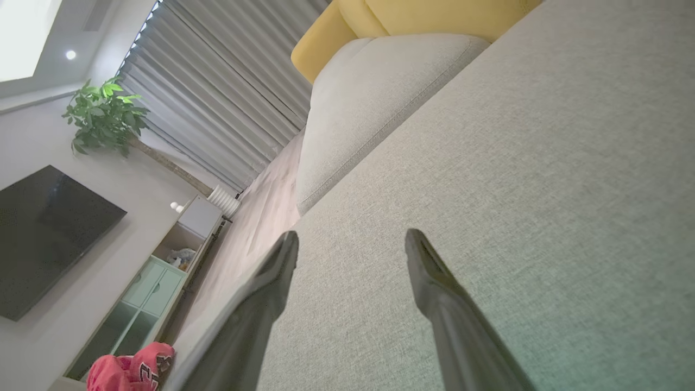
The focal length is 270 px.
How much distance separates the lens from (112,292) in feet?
6.924

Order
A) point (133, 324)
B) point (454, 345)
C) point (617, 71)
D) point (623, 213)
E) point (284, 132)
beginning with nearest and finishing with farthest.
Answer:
point (454, 345), point (623, 213), point (617, 71), point (133, 324), point (284, 132)

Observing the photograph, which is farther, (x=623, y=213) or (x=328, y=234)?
(x=328, y=234)

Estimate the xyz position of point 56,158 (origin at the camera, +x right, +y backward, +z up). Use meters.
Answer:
(-2.729, -2.385, 0.551)

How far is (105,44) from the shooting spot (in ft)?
9.680

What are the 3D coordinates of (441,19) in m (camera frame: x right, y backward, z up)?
(0.236, -0.664, 0.500)

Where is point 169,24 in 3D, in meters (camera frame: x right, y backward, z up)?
(-2.029, -2.948, 2.193)

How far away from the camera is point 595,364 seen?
4.18 inches

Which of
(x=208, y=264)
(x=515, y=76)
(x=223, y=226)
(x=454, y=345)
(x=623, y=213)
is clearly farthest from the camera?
(x=223, y=226)

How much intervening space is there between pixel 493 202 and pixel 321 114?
0.888 meters

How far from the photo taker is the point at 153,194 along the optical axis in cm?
297.8

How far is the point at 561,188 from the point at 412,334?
0.125 m

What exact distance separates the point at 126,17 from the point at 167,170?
1.734 metres

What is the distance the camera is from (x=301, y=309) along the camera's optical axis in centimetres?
26.6

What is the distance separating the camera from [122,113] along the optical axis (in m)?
2.701

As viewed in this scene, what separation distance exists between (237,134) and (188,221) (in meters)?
1.537

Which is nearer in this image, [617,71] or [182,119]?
[617,71]

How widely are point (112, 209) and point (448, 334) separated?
321.9 cm

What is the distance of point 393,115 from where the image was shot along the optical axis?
1.817 ft

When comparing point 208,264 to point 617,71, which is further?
point 208,264

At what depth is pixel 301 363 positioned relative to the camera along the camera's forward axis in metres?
0.222

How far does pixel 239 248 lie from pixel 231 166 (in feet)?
6.817

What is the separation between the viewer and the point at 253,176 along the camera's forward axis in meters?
3.967
